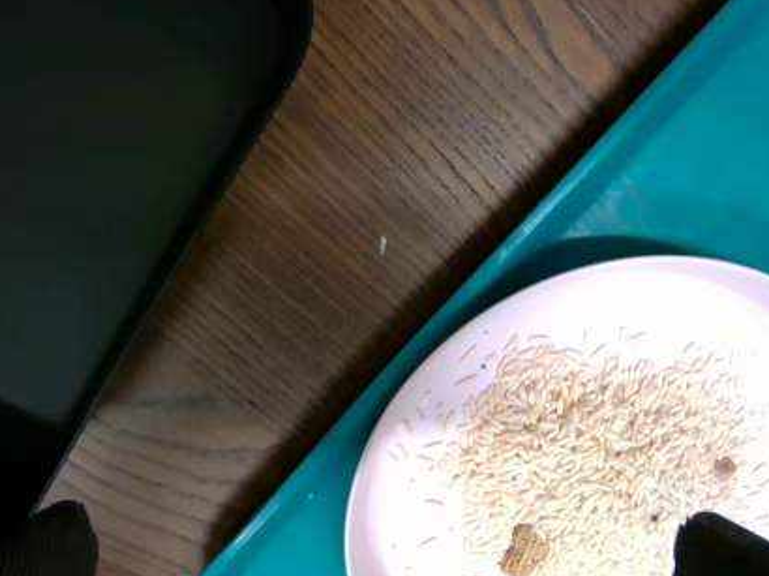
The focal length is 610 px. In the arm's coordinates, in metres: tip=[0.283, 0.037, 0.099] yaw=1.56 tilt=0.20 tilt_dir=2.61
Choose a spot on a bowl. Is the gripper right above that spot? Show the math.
Bowl: at (672, 299)
Where the gripper would land: (355, 331)
Gap right in the picture ≈ 0.098 m
Gap up in the picture ≈ 0.014 m
Picture right, in the arm's axes = (cos(yaw), sin(yaw)) = (cos(1.56), sin(1.56)) = (0.011, 1.000)
Picture up, in the arm's axes = (-sin(yaw), cos(yaw)) = (-1.000, 0.011)
Move = gap right × picture right + gap up × picture up = 0.098 × (0.011, 1.000) + 0.014 × (-1.000, 0.011) = (-0.013, 0.098) m
New position = tip + move = (0.283, 0.037) + (-0.013, 0.098) = (0.270, 0.135) m
Length of the move = √((-0.013)² + 0.098²) = 0.099 m
Lined up (within 0.02 m)? 0.099 ≥ 0.02, so no
